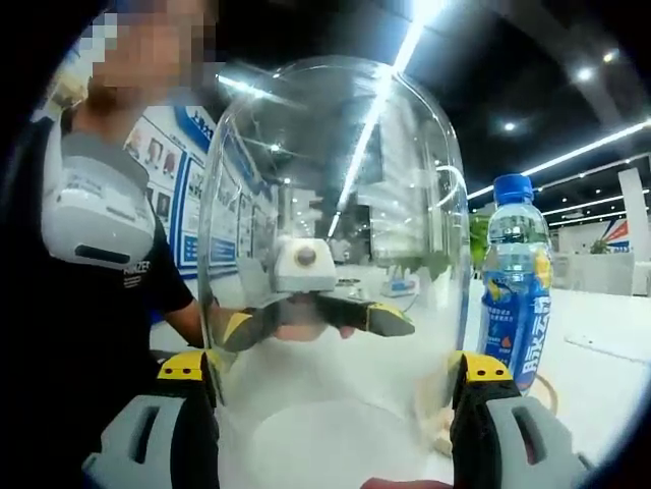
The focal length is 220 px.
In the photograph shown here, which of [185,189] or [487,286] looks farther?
[185,189]

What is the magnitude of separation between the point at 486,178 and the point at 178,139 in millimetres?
4890

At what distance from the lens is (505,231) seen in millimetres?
128

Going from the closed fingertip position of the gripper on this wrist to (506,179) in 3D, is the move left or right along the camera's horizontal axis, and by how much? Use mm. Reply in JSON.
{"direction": "right", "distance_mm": 132}

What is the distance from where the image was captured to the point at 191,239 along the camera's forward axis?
1842 millimetres

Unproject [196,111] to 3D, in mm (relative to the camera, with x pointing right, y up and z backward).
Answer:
(-1450, 1461, -1573)

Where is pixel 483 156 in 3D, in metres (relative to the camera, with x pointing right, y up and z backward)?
(2.550, 1.600, -2.775)

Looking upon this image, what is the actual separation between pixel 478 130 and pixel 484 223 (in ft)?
9.701

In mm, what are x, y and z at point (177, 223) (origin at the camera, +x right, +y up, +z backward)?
(-1426, 241, -1572)

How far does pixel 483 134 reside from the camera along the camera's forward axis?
7.603 ft

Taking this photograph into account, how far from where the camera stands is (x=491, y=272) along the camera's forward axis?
0.456ft

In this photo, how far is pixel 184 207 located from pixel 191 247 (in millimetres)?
414

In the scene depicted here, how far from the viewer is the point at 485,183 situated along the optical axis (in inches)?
138.08

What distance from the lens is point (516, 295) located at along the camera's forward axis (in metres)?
0.114

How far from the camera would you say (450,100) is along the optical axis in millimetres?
1939

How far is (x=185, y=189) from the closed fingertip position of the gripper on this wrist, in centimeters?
221.5

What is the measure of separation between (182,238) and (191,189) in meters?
0.513

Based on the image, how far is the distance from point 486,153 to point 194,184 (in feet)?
13.761

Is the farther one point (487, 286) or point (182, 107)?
point (182, 107)

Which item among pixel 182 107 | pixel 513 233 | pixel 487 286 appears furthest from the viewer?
pixel 182 107

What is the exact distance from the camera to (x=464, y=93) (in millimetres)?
1736

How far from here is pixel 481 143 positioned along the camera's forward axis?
8.200 ft

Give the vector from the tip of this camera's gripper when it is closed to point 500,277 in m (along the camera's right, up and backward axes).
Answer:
(0.116, 0.034, 0.000)

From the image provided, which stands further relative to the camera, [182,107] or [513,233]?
[182,107]

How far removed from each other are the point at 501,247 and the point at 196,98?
2.633 m

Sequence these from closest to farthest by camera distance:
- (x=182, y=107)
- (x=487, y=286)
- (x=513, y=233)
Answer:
(x=513, y=233), (x=487, y=286), (x=182, y=107)
